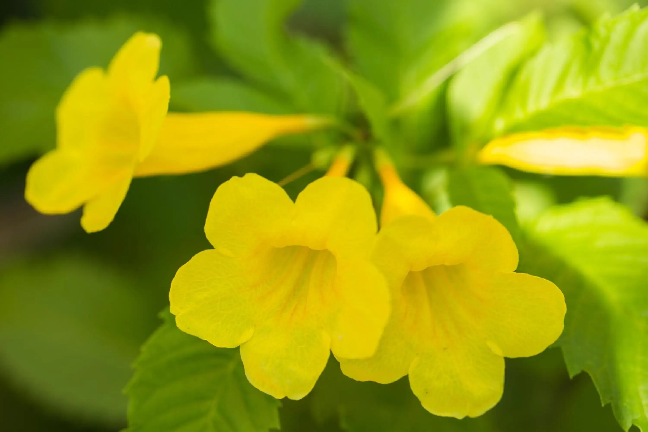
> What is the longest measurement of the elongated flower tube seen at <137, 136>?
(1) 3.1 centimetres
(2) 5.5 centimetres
(2) 5.5 centimetres
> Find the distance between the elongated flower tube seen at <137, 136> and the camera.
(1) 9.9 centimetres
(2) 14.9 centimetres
(2) 14.9 centimetres
